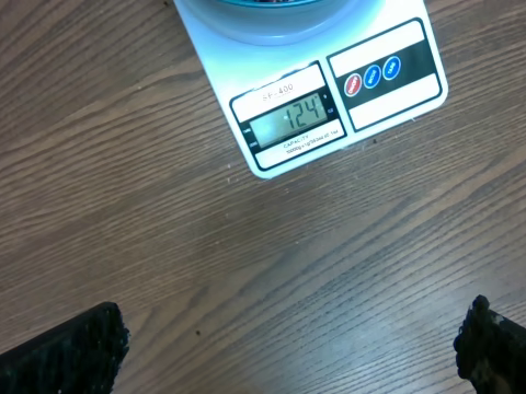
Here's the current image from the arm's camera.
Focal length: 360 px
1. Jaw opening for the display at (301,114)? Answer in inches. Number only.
0.8
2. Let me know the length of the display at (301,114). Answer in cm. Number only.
5.3
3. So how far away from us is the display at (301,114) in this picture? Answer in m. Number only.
0.252
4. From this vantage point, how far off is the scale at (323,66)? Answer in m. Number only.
0.244
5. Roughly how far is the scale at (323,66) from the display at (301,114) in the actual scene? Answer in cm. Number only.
3.6
